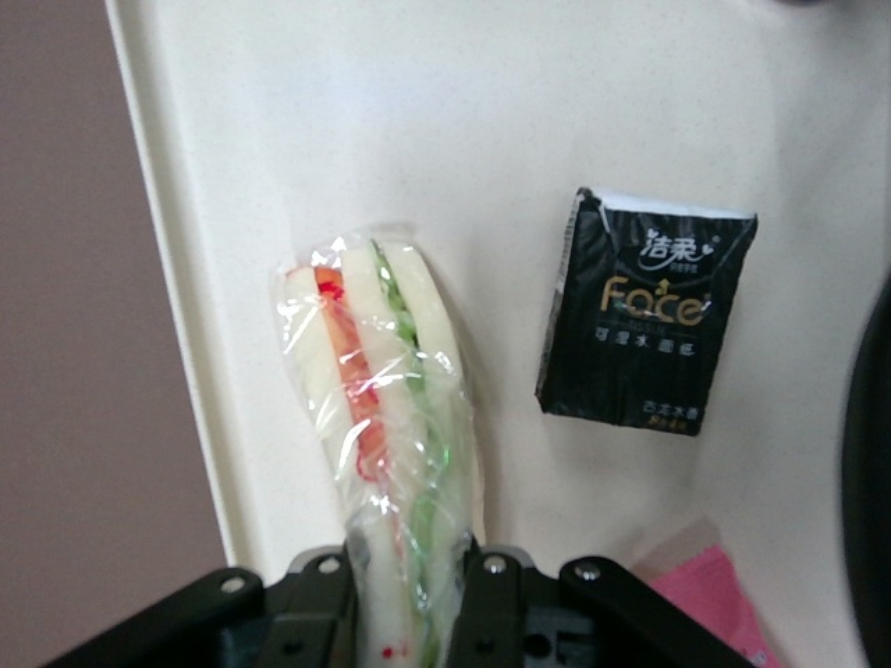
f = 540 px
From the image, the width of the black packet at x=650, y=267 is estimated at 5.2 cm.
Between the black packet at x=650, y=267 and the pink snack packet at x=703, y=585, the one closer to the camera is the black packet.
